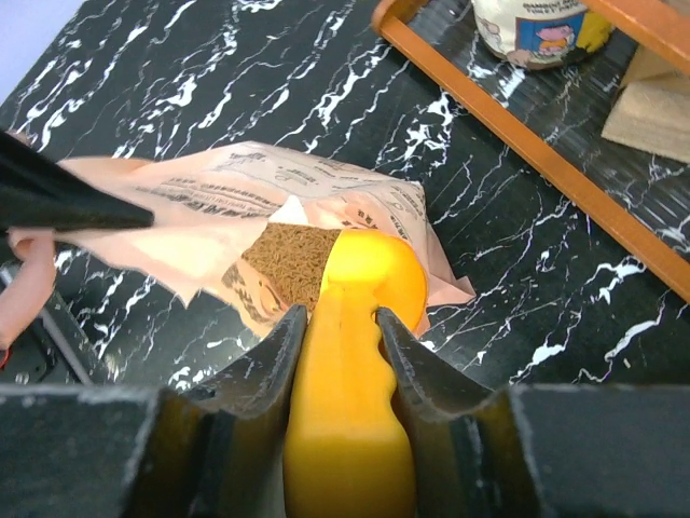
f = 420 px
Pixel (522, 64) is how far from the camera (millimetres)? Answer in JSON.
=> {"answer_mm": 372}
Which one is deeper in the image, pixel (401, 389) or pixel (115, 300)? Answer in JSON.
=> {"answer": "pixel (115, 300)"}
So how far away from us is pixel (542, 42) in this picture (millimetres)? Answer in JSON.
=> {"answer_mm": 333}
